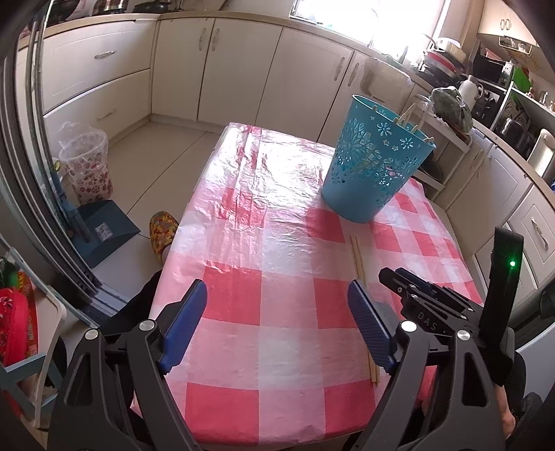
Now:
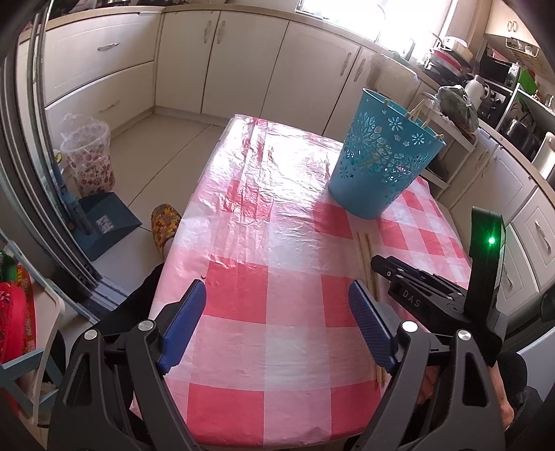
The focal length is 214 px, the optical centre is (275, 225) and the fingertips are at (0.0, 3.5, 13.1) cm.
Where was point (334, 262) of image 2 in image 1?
[326, 266]
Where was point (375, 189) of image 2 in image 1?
[367, 194]
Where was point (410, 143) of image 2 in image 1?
[399, 148]
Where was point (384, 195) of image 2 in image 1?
[376, 199]
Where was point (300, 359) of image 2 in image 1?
[293, 359]
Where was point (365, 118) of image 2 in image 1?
[354, 124]
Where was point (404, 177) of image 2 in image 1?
[395, 181]
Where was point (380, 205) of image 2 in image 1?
[372, 209]
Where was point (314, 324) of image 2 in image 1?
[307, 325]
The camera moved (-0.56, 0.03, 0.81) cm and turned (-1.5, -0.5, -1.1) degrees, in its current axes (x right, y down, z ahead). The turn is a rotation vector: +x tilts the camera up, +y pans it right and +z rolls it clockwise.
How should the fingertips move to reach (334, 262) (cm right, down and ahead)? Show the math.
Same point in image 1: (326, 266)
Lens distortion: small
Corrected for the turn = (326, 266) rotated by (1.5, 0.5, 1.1) degrees = (327, 261)
Shift in x = 327 − 334 = -7 px, too small to triangulate
Depth ≈ 22.4 cm
Right of the camera ≈ 6.4 cm
Down from the camera ≈ 4.1 cm
From the fingertips = (right, down, depth) − fingertips = (6.4, 4.1, 22.4) − (0.0, 3.5, 13.1) = (6.4, 0.6, 9.3) cm
Between the fingers? no
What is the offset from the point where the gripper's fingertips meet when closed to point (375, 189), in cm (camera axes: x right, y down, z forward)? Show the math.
Same point in image 1: (367, 194)
Lens distortion: small
Corrected for the turn = (367, 194) rotated by (1.5, 0.5, 1.1) degrees = (370, 190)
Shift in x = 370 − 375 = -5 px, too small to triangulate
Depth ≈ 24.8 cm
Right of the camera ≈ 12.7 cm
Down from the camera ≈ -4.6 cm
From the fingertips = (right, down, depth) − fingertips = (12.7, -4.6, 24.8) − (0.0, 3.5, 13.1) = (12.7, -8.1, 11.7) cm
Between the fingers? no
